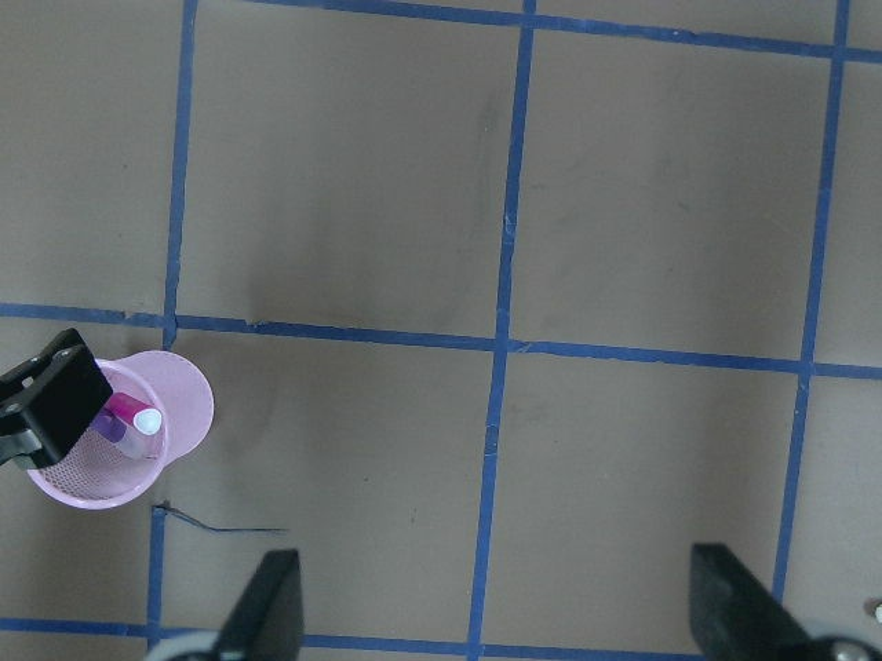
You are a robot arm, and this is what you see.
What's the approach distance from the fingertips to the pink pen at 130,409?
about 22.7 cm
Exercise: find the lateral displacement from the fingertips to the pink pen at 130,409.
left 20.3 cm
